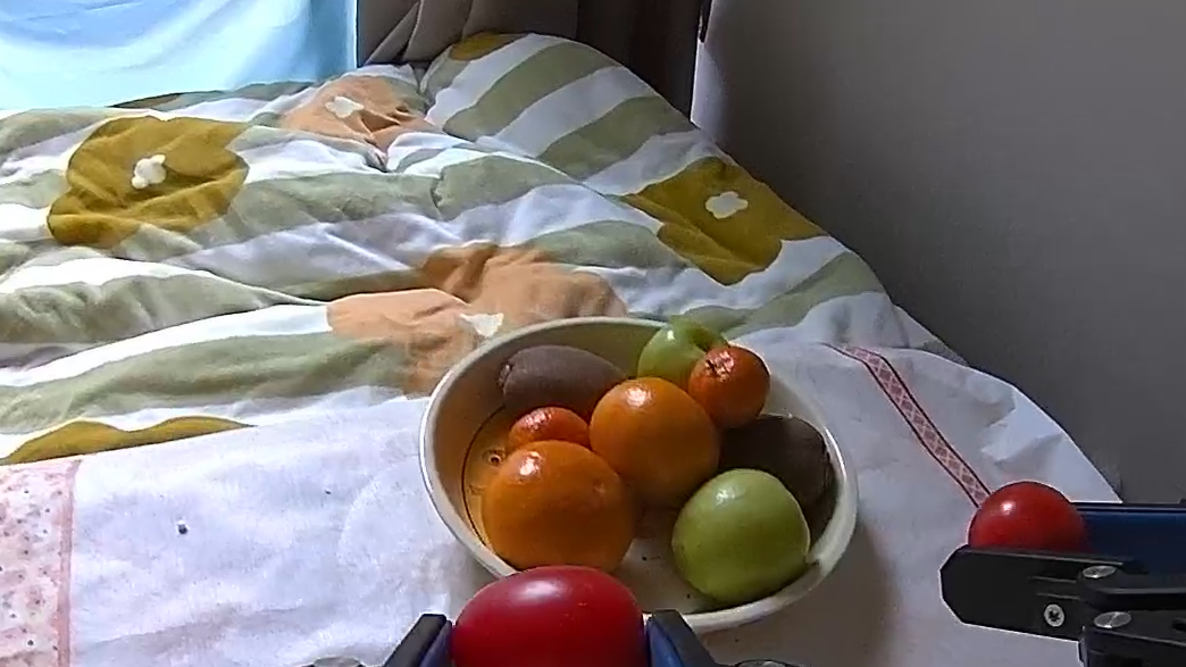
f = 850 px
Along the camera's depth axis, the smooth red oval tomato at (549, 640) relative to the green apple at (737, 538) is closer.
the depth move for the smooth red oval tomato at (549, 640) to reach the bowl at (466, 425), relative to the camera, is farther
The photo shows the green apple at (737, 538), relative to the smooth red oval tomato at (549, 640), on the right.
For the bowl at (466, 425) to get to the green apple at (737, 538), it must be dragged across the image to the right.
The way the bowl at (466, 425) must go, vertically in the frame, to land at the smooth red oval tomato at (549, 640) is down.
